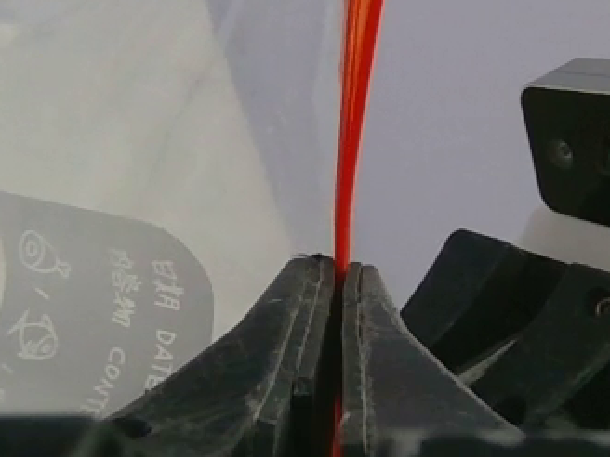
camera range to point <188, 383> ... 0.090 m.
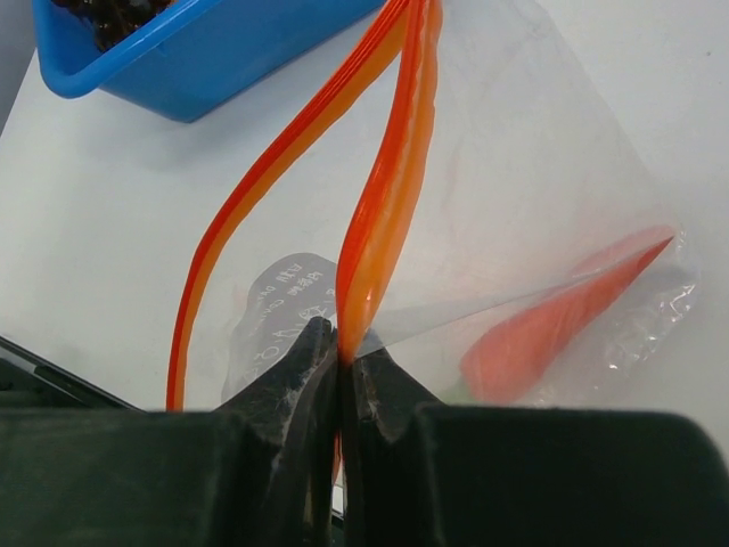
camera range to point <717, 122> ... 0.325 m.
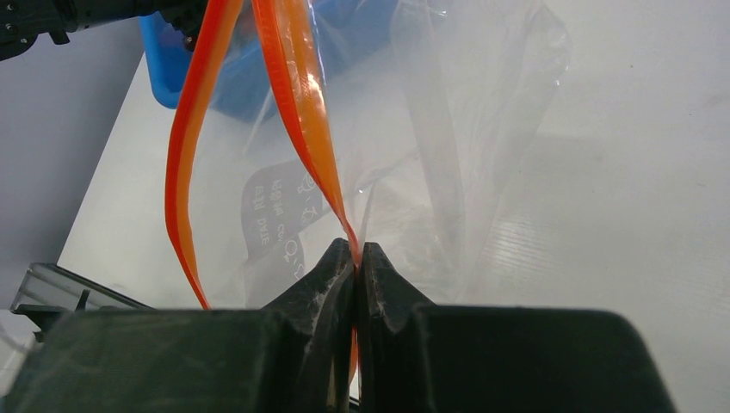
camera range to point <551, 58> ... 0.383 m.
